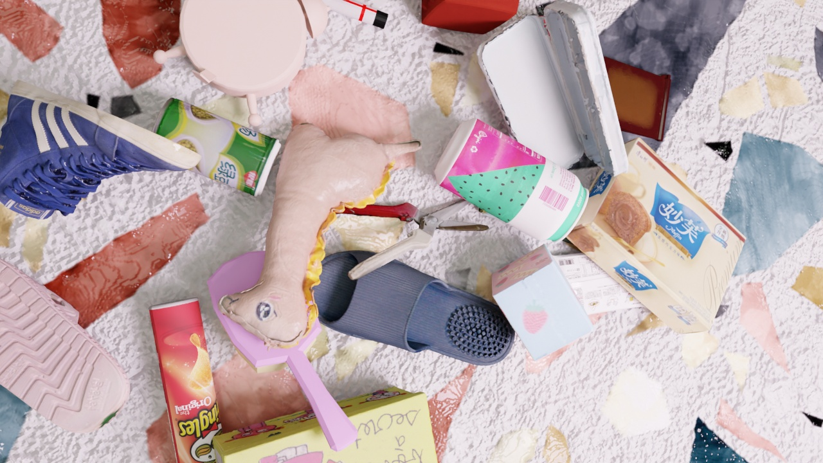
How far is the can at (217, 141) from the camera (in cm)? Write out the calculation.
Opposite edges: (156, 123), (271, 169)
Physical size across the view ~ 13.2 cm
Apparent size = sqrt((271 - 156)**2 + (169 - 123)**2) = 124 px
Focal length ~ 590 px
Distance from the camera = focal length * physical size / apparent size = 590 * 13.2 / 124 = 62.8 cm
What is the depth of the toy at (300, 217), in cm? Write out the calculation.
Opposite edges: (361, 134), (238, 324)
Physical size across the view ~ 23.9 cm
Apparent size = sqrt((361 - 238)**2 + (324 - 134)**2) = 226 px
Distance from the camera = focal length * physical size / apparent size = 590 * 23.9 / 226 = 62.4 cm
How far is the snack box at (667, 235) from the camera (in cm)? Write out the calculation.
Opposite edges: (595, 179), (725, 292)
Physical size across the view ~ 21.7 cm
Apparent size = sqrt((725 - 595)**2 + (292 - 179)**2) = 172 px
Distance from the camera = focal length * physical size / apparent size = 590 * 21.7 / 172 = 74.4 cm
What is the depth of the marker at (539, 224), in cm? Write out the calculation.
Opposite edges: (504, 221), (579, 218)
Physical size across the view ~ 9.4 cm
Apparent size = sqrt((579 - 504)**2 + (221 - 218)**2) = 75 px
Distance from the camera = focal length * physical size / apparent size = 590 * 9.4 / 75 = 73.9 cm
